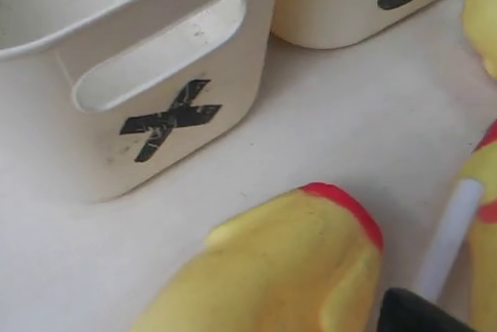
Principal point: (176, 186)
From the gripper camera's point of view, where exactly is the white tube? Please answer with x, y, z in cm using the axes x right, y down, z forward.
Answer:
(13.2, 1.1, 23.7)
